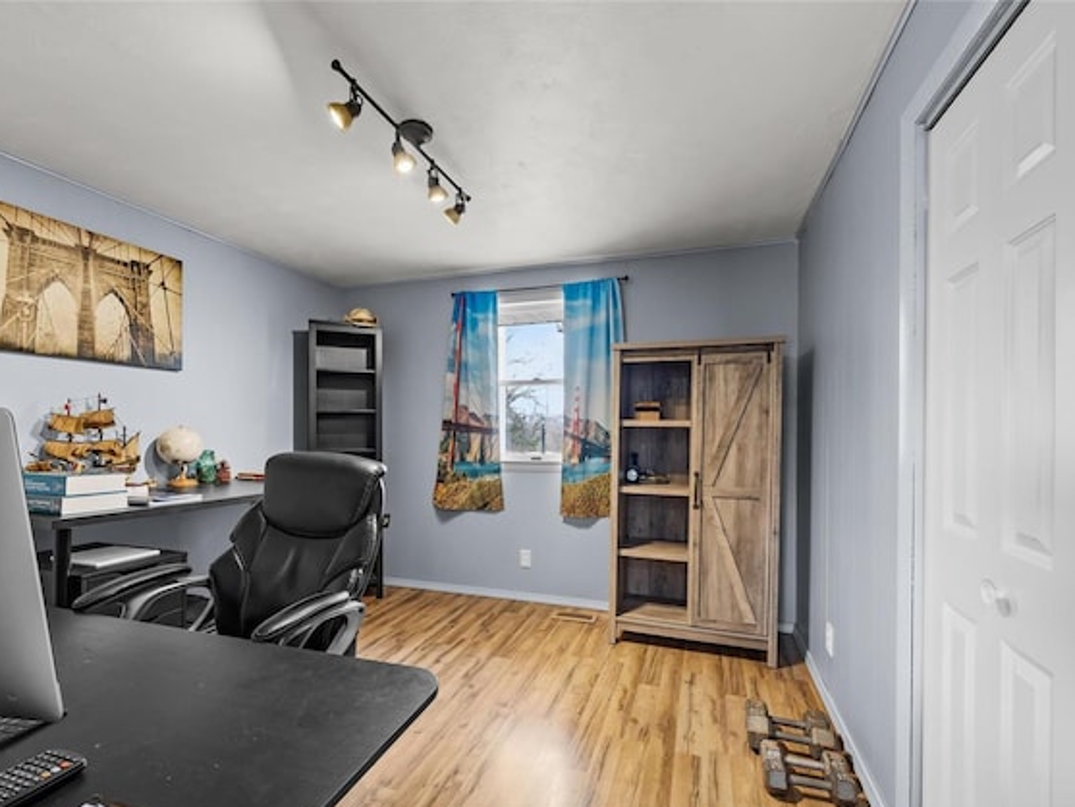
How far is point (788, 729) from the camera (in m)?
2.079
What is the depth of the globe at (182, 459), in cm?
286.3
